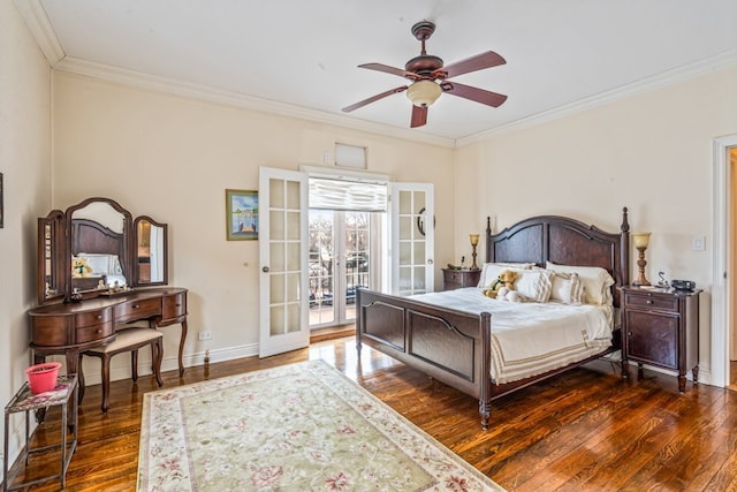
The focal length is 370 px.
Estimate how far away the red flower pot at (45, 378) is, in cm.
202.7
